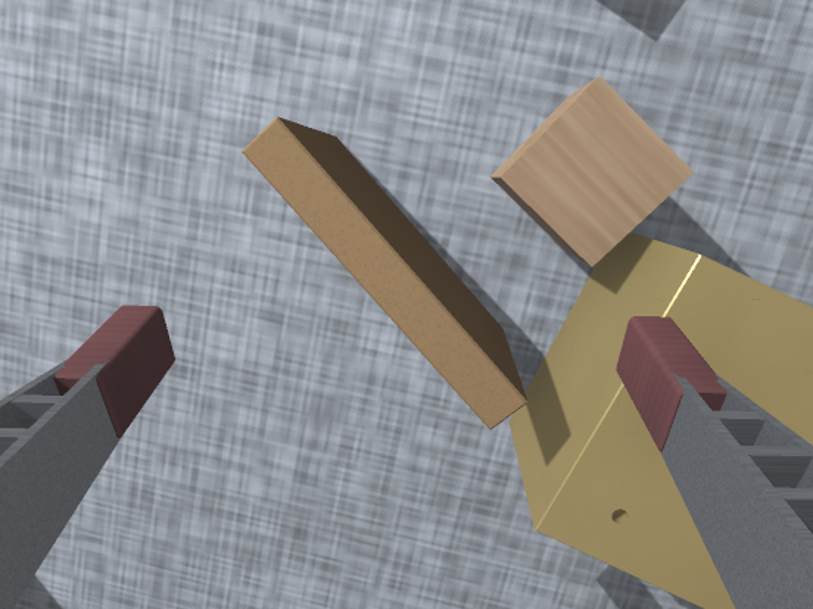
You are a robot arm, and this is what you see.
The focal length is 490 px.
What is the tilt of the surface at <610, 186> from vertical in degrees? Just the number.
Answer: 90
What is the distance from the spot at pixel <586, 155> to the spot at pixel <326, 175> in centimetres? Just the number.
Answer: 9
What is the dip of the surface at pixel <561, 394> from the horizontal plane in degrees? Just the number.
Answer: 90
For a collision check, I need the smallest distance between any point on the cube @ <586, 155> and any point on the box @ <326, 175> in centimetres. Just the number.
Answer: 4
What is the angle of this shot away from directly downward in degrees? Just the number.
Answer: 16
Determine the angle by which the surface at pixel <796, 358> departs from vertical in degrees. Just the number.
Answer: 90
